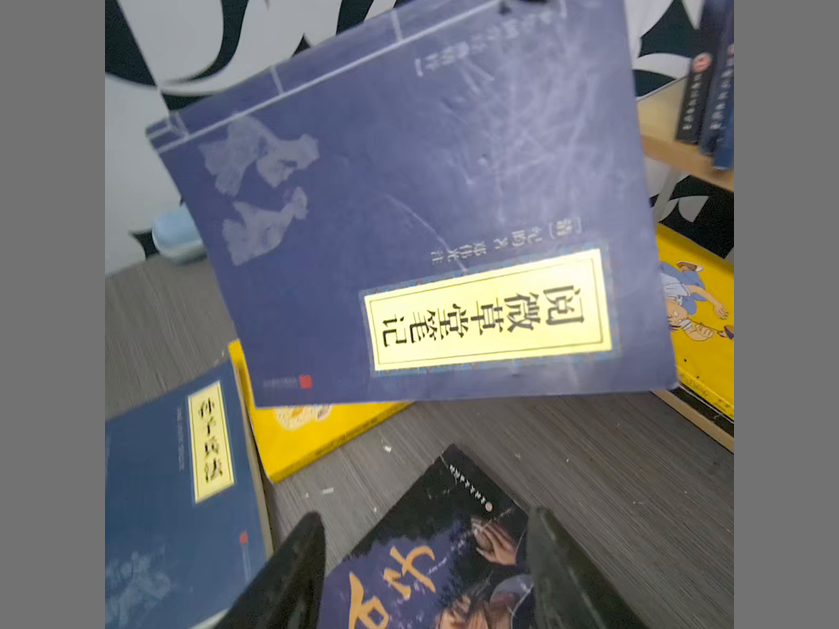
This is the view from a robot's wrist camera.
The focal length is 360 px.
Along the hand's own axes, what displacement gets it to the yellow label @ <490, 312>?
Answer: 0.025m to the right; 0.028m up; 0.062m forward
